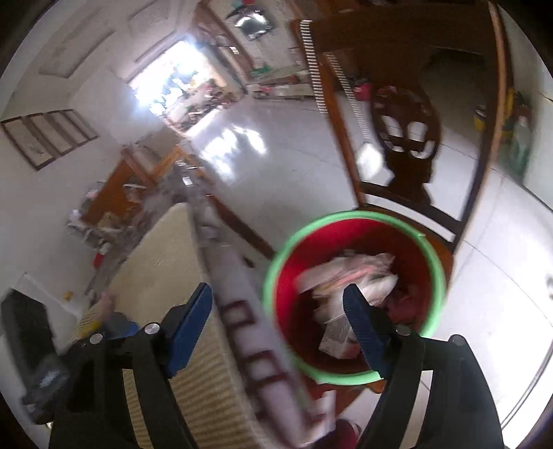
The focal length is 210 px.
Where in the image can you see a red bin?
(345,238)

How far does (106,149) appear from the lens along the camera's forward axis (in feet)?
7.161

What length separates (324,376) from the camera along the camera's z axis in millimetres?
193

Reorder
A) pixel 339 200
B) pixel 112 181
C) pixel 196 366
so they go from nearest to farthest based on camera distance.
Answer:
1. pixel 196 366
2. pixel 112 181
3. pixel 339 200

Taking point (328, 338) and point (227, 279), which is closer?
point (227, 279)

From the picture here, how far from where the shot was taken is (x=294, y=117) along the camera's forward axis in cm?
220.3

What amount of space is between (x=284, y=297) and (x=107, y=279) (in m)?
0.686

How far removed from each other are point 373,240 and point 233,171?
2.033 meters

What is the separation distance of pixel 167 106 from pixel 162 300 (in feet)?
17.408

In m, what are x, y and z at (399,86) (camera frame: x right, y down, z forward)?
(0.225, -0.271, 0.279)

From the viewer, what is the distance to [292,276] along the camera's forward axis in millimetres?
356

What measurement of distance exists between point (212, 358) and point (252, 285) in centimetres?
11.4

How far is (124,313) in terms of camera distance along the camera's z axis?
38.2 cm

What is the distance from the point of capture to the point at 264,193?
166.5 cm

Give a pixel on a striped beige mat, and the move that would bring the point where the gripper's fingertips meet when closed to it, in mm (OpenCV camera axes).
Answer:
(162, 255), offset (-243, 12, 269)

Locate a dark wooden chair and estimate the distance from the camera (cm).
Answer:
(408, 137), 35.1 cm

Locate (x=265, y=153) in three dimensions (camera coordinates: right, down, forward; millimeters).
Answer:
(-124, -796, 2037)

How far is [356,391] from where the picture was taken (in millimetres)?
315

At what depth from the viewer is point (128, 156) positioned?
2.194 feet

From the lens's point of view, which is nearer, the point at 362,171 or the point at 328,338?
the point at 328,338
